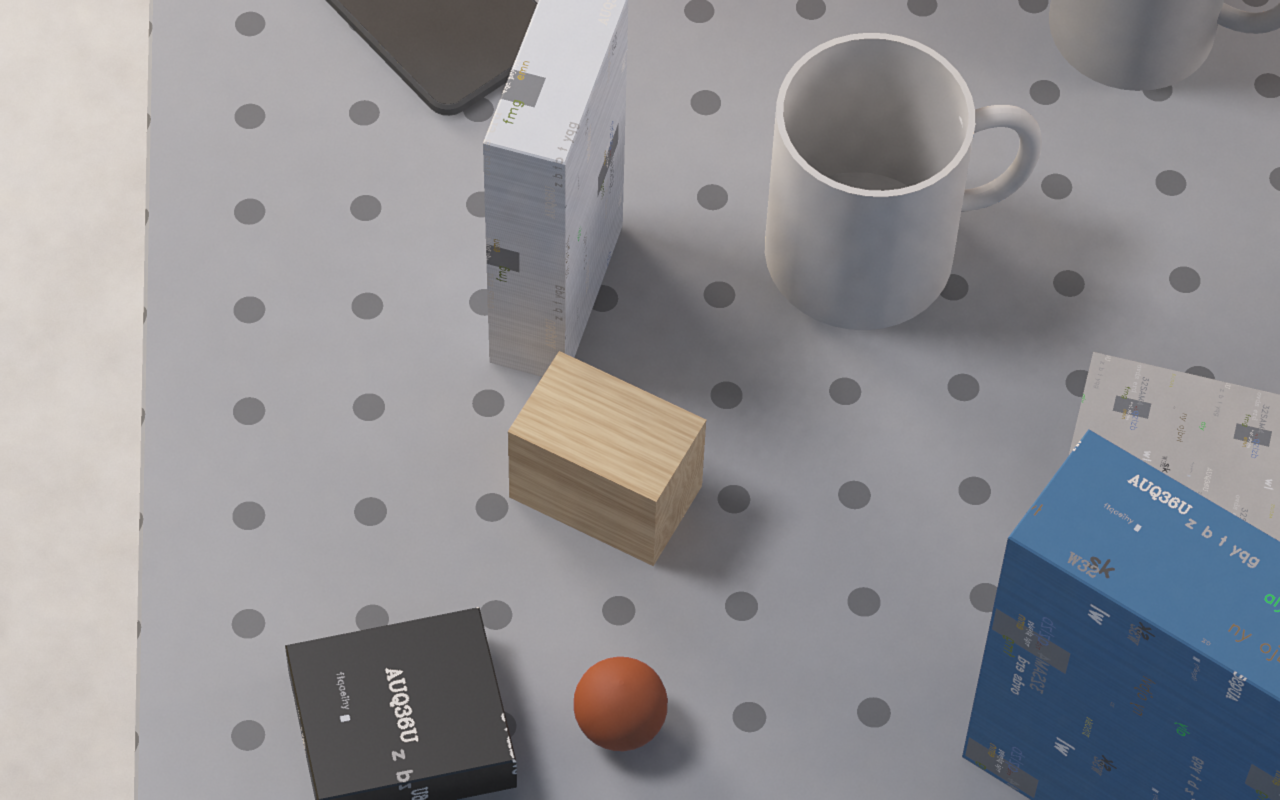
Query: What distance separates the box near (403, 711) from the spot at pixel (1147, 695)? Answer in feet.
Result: roughly 1 foot
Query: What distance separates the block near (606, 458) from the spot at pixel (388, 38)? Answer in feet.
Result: roughly 1 foot
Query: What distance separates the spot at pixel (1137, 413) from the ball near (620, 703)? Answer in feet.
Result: roughly 1 foot
